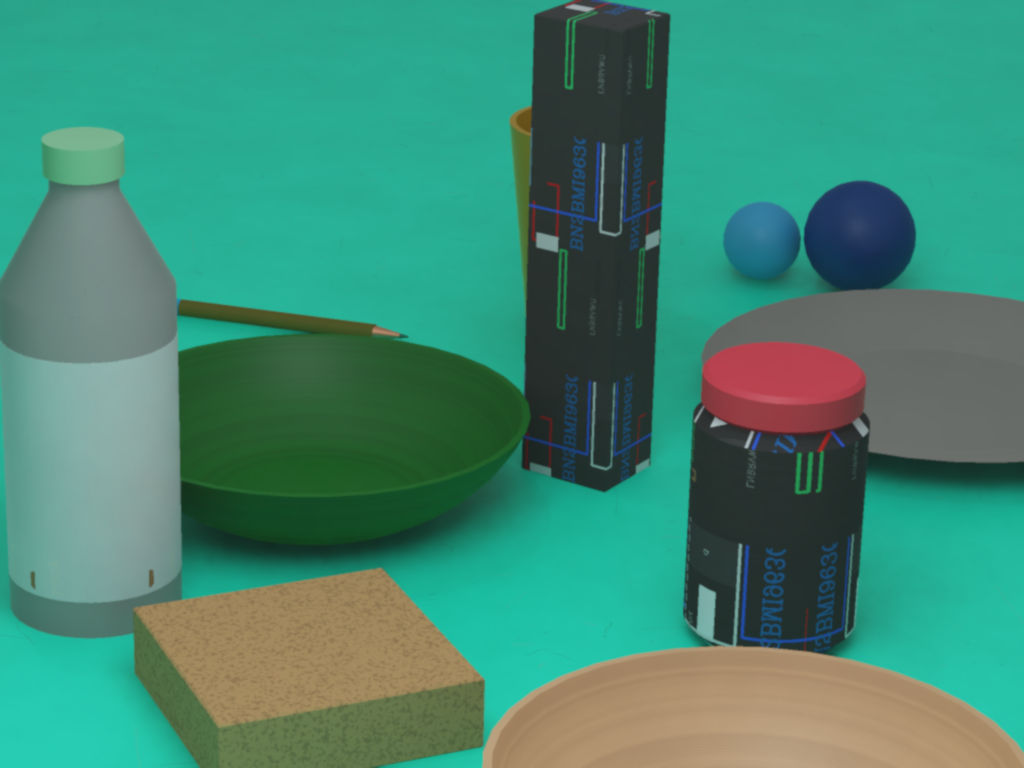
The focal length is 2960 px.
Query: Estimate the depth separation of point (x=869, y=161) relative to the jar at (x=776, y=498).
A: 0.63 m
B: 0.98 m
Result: A
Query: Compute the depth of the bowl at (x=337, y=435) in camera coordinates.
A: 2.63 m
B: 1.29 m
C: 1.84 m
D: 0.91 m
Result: B
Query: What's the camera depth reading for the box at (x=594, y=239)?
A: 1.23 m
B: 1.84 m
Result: A
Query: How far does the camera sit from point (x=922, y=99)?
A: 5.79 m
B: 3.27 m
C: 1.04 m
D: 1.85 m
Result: D
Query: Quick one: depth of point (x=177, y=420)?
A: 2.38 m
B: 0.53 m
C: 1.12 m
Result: C
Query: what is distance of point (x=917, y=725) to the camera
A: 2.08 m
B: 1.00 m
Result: B
